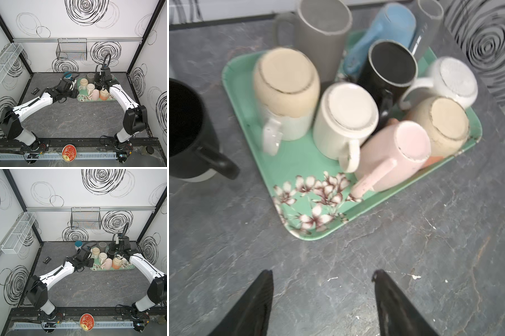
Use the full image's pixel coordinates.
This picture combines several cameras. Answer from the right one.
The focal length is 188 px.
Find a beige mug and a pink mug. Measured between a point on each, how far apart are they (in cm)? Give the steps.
Beige mug: pixel (287, 78), depth: about 22.9 cm
Pink mug: pixel (395, 154), depth: about 23.0 cm
Difference across the image: about 15.8 cm
Depth difference = 23.0 - 22.9 = 0.1 cm
Distance = sqrt(difference across the image^2 + depth difference^2) = sqrt(15.8^2 + 0.1^2) = 15.8 cm
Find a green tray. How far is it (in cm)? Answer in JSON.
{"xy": [299, 166], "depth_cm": 30.0}
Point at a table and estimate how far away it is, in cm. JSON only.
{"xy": [173, 262], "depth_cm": 23.3}
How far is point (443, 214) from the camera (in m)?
0.34
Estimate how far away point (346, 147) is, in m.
0.27
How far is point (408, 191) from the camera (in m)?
0.34
